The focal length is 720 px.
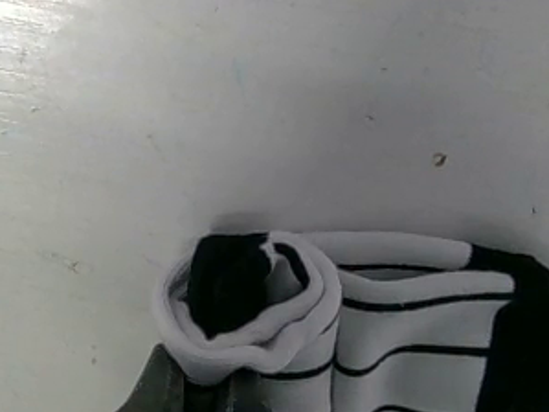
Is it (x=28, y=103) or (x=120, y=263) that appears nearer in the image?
(x=28, y=103)

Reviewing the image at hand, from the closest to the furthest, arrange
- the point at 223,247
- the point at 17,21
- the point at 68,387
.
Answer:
the point at 17,21 < the point at 223,247 < the point at 68,387

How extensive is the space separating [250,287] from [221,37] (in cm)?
4.6

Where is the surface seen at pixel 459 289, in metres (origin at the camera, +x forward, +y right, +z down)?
(0.148, 0.038, 0.017)

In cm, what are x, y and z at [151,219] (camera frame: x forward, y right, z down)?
(14.2, -2.4, 0.3)

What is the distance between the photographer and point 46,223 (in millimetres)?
141

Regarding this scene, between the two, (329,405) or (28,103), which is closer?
(28,103)

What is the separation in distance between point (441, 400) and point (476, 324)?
2.0 cm

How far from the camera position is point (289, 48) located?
125 mm

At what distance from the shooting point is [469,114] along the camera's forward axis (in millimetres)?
135

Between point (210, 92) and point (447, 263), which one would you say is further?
point (447, 263)

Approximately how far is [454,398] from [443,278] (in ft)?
0.10

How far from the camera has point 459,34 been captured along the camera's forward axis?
12.6 centimetres

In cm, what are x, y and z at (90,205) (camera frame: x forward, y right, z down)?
(13.9, -3.6, 0.0)

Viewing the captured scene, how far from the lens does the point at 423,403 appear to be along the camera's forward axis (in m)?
0.16

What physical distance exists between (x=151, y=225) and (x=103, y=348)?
0.04m

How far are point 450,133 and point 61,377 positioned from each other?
102mm

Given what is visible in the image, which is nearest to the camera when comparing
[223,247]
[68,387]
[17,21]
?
[17,21]

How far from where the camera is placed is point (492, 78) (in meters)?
0.13

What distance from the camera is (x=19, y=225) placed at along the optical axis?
0.460ft

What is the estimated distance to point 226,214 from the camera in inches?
5.61

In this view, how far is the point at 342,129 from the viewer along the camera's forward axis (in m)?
0.14

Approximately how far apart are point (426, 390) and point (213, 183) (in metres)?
0.07
